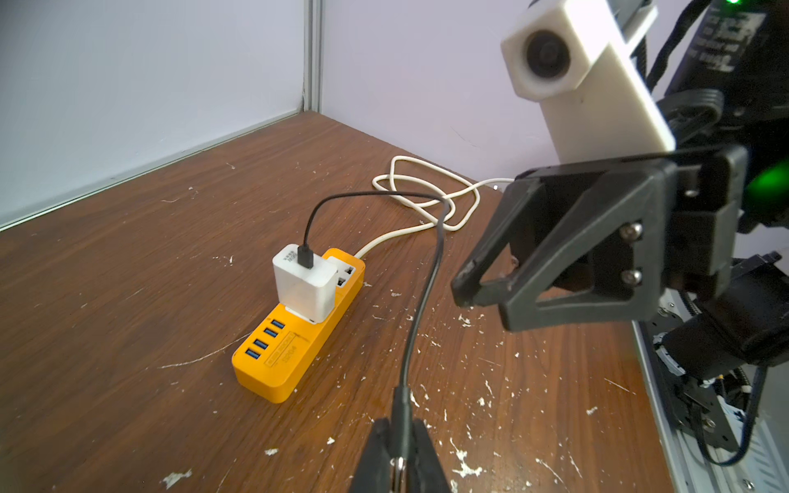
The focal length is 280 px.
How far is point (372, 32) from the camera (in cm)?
54.6
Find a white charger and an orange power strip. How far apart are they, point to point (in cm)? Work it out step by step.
White charger: pixel (304, 286), depth ≈ 23.1 cm
Orange power strip: pixel (294, 347), depth ≈ 23.7 cm
Difference in the image plane ≈ 5.0 cm
Depth difference = 23.7 − 23.1 = 0.6 cm
Distance = √(difference in the image plane² + depth difference²) = √(5.0² + 0.6²) = 5.0 cm
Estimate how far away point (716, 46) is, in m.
0.139
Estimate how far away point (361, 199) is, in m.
0.462
